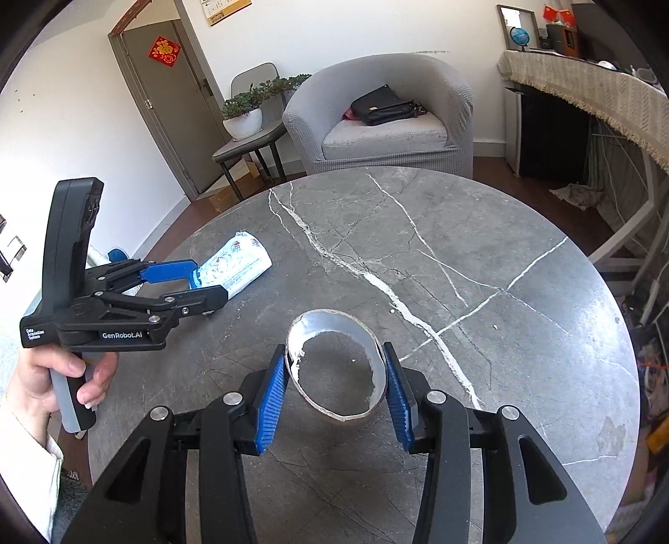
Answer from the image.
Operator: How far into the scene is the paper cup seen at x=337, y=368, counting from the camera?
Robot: Roughly 13.3 cm
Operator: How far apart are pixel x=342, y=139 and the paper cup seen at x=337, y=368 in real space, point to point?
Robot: Roughly 92.4 cm
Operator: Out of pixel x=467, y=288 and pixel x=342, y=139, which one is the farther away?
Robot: Pixel x=342, y=139
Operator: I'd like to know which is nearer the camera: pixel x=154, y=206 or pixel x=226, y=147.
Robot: Pixel x=226, y=147
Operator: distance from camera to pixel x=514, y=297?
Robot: Roughly 12.8 cm
